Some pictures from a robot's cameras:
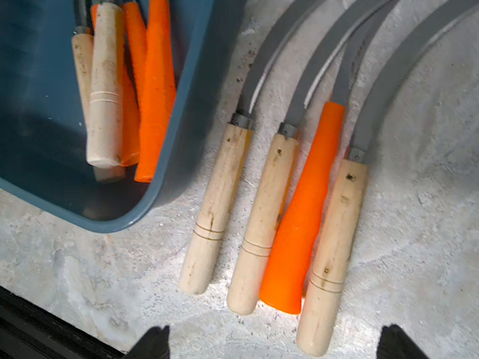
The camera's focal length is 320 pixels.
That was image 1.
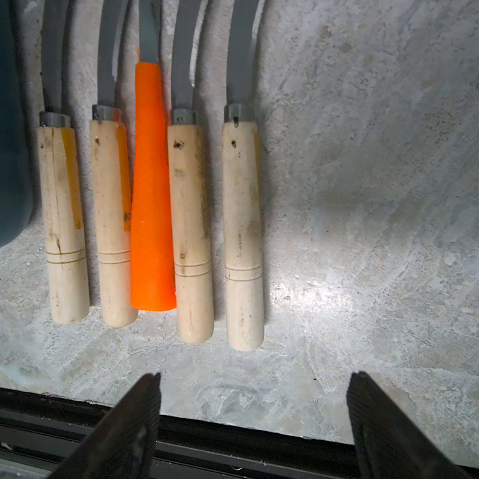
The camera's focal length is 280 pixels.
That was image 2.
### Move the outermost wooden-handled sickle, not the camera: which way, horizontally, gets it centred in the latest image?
right

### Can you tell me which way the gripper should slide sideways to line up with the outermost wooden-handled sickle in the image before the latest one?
right

